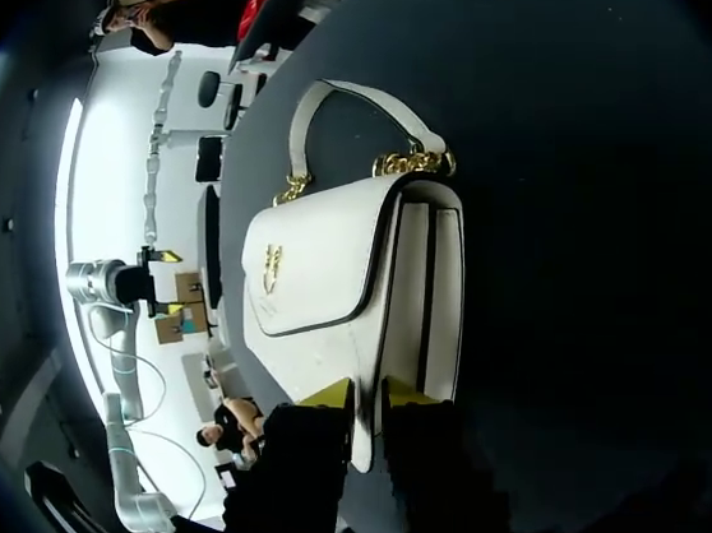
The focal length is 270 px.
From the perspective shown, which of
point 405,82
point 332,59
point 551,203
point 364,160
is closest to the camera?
point 551,203

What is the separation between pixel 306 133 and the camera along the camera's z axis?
24.9cm

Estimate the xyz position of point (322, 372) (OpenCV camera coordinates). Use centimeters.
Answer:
(-1.8, 5.5, 13.1)

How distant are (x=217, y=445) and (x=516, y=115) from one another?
3220 millimetres

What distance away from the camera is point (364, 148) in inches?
6.98

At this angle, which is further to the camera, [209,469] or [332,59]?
[209,469]

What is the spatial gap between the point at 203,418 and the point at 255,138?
3703mm

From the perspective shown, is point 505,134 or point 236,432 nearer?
point 505,134

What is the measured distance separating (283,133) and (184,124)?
3143 millimetres

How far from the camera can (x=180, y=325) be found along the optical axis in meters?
2.209

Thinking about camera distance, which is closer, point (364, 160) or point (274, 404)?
point (364, 160)

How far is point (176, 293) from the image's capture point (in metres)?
2.413

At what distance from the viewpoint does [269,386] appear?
1.412 feet

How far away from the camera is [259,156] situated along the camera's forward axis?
15.25 inches

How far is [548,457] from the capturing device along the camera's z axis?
0.255 ft

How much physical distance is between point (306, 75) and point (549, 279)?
1.012ft

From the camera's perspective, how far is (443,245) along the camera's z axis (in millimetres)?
115

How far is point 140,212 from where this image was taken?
2113 mm

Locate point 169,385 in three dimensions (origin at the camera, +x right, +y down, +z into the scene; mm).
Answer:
(-2263, 1395, 2431)

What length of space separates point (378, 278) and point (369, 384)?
1.68 inches

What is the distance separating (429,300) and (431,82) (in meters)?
0.122

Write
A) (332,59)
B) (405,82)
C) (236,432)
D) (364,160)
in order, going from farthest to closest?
(236,432) → (332,59) → (364,160) → (405,82)

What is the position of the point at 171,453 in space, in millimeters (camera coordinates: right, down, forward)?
(-2616, 2552, 2404)
